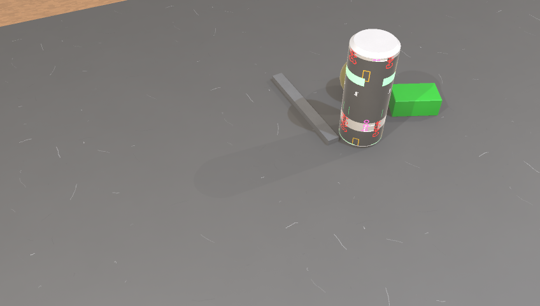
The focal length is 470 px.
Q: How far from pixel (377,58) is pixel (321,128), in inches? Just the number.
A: 5
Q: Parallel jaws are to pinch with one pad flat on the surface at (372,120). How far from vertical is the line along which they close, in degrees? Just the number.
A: 90
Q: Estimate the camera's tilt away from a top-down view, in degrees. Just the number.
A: 44
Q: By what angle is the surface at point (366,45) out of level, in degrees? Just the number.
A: 0
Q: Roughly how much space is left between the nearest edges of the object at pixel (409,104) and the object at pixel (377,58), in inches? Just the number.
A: 1
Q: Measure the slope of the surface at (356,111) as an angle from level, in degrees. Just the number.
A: 90
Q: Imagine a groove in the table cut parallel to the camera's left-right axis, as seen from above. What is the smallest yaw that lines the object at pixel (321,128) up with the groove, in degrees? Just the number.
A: 63
